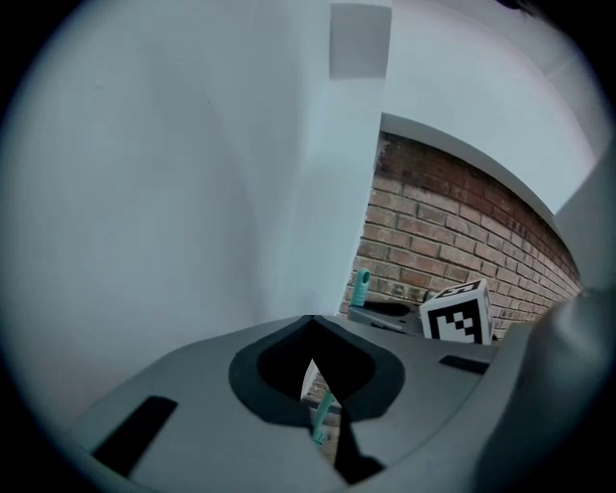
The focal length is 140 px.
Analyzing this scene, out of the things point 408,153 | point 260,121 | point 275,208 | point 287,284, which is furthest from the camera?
point 408,153

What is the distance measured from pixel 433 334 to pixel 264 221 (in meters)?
0.271

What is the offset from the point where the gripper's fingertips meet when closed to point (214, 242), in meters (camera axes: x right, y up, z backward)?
(-0.113, 0.057, -0.035)

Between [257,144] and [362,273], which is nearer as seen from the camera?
[257,144]

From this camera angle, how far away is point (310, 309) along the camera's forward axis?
12.96 inches

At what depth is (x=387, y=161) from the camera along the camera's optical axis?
425 mm

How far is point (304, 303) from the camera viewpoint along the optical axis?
0.331m

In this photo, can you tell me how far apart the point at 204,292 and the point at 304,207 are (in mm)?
245

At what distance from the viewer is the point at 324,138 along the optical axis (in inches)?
11.25

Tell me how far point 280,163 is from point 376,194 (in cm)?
35.6

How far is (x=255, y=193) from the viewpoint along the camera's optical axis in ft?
0.628

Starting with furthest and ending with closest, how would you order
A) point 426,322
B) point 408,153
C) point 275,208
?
point 408,153, point 275,208, point 426,322

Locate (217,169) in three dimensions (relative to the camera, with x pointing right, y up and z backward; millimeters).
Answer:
(-93, 76, -123)

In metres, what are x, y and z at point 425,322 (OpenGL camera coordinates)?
(0.117, -0.077, -0.112)

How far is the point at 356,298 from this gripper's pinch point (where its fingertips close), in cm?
13.4

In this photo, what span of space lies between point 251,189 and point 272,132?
94 millimetres

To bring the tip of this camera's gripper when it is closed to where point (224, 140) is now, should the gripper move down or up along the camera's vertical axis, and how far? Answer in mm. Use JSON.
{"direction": "up", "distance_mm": 161}

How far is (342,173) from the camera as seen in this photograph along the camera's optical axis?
286mm

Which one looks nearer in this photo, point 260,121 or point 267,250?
point 260,121

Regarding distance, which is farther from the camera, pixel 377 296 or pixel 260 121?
pixel 377 296

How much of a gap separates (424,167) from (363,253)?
38.6 centimetres

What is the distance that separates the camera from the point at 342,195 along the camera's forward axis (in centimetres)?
29.1

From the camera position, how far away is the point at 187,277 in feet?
0.392

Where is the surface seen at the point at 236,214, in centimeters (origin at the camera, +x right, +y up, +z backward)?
(-9.0, 3.9, -16.7)

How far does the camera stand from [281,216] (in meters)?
0.290

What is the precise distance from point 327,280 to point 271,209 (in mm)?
190

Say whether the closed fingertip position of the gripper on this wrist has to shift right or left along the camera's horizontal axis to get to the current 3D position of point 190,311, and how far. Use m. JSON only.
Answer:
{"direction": "left", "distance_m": 0.139}
